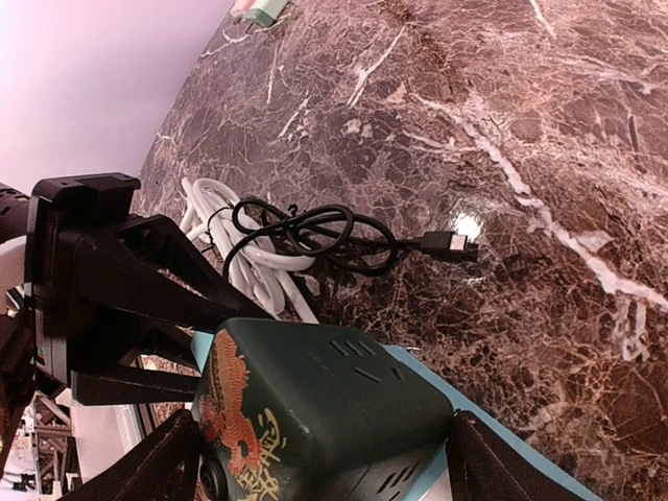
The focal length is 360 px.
| 3D dist the surface at (384, 300) to the surface at (521, 342) | 0.069 metres |
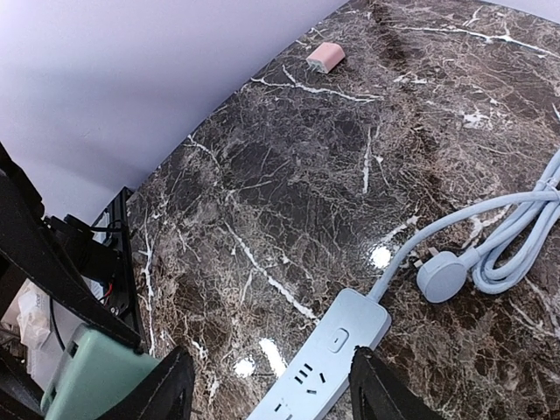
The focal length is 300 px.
| 3D dist the surface at (321, 312) to the surface at (311, 34) | 0.496 metres |
